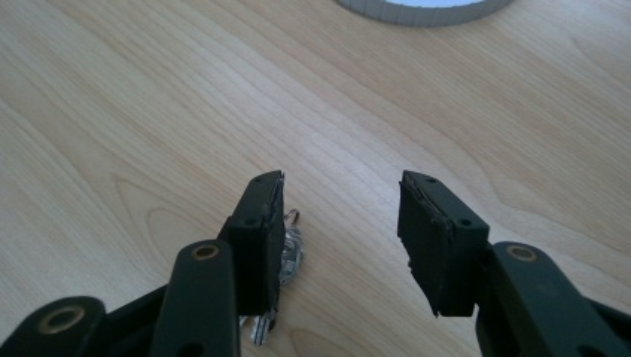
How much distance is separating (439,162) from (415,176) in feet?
0.29

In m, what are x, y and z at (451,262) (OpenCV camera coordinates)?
(0.031, 0.019, 0.072)

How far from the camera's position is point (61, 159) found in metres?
0.19

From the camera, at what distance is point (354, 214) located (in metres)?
0.17

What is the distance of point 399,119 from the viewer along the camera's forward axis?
0.599 ft

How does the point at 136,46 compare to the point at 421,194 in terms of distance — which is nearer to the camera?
the point at 421,194

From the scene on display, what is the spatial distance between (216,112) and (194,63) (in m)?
0.04

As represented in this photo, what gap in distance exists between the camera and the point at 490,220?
0.549ft

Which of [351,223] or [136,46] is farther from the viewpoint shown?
[136,46]

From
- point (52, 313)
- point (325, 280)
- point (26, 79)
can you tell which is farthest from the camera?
point (26, 79)

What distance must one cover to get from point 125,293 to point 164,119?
98 mm

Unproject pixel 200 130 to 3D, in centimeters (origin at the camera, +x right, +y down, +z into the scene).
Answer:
(-6.6, -2.8, 18.7)

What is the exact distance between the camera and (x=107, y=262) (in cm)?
17.1

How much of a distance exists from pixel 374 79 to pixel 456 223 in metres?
0.14

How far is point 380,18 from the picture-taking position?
198 mm

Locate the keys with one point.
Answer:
(287, 261)

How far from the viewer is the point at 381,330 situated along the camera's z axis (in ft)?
0.52

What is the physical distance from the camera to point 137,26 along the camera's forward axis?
0.21 meters
